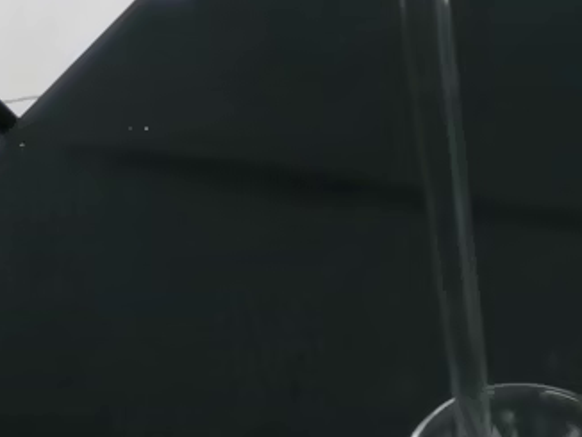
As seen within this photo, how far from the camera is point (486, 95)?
61.5cm

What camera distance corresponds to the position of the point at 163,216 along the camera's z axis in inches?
22.97

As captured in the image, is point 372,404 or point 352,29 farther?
point 352,29

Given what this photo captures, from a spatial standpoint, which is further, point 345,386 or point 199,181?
point 199,181

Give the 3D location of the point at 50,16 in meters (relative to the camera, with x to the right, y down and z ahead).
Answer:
(-0.516, -0.435, 2.301)

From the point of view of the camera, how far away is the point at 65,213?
60.1 centimetres

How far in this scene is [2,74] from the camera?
7.070ft

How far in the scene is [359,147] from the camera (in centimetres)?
60.0

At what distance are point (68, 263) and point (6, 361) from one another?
2.67 inches

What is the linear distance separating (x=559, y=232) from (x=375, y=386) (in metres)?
0.12

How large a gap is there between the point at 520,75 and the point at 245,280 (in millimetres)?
208

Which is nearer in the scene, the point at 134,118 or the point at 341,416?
the point at 341,416

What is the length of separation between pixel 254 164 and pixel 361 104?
7.5cm

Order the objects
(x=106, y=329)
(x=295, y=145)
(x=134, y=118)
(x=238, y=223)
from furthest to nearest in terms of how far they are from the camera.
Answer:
(x=134, y=118) → (x=295, y=145) → (x=238, y=223) → (x=106, y=329)

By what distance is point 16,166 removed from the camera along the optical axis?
2.114 feet

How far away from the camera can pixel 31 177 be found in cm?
63.4

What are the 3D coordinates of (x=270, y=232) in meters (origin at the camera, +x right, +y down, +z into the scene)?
(-0.010, 0.007, 0.558)

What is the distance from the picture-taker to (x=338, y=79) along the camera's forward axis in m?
0.65

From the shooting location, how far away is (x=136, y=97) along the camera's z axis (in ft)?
2.23

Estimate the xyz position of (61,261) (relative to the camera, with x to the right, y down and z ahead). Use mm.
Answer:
(-121, 23, 570)

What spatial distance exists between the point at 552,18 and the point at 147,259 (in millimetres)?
289

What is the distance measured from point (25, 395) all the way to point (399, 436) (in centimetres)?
17.3

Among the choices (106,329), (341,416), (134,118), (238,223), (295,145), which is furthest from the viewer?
(134,118)
